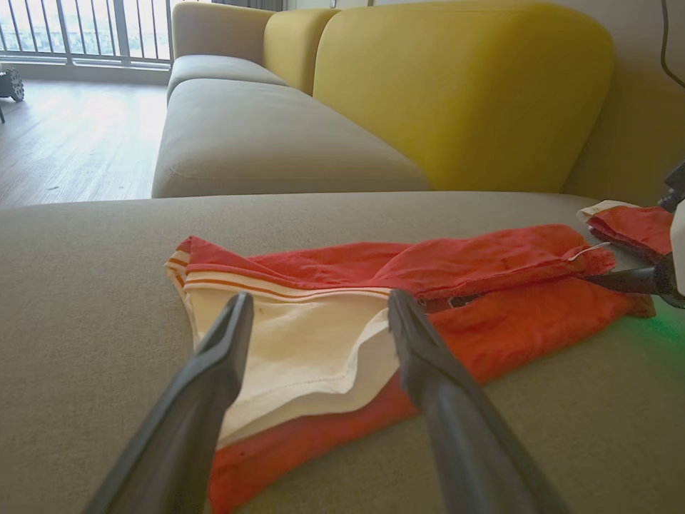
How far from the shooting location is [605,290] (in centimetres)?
32.7

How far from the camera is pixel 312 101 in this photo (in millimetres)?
1260

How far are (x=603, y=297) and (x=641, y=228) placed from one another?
16.6 cm

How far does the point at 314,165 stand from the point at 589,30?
0.58 meters

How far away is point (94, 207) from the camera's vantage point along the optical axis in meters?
0.38

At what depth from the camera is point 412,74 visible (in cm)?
88.4

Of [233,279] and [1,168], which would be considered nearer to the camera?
[233,279]

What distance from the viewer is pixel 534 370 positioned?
0.25 meters

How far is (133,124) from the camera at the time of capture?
1.96 meters

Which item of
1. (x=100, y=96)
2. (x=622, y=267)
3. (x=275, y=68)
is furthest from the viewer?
(x=100, y=96)

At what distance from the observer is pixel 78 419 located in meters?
0.17

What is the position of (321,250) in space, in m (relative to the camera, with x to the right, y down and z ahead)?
(-0.018, -0.006, 0.296)

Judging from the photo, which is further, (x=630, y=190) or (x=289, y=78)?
(x=289, y=78)

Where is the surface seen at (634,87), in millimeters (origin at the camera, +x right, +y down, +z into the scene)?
(565, -328, 697)

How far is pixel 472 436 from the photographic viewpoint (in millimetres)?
62

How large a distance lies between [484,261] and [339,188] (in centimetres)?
40.8

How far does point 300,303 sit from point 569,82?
754 millimetres

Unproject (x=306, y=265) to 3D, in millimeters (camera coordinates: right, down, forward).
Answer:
(-29, 7, 278)

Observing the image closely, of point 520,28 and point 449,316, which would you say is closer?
point 449,316

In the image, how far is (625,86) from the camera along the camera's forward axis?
2.335ft

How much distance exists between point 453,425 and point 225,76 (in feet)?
5.93

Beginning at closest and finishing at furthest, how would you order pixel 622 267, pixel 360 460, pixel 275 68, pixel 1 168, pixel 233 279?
pixel 360 460 < pixel 233 279 < pixel 622 267 < pixel 1 168 < pixel 275 68

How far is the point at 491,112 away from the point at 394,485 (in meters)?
0.72
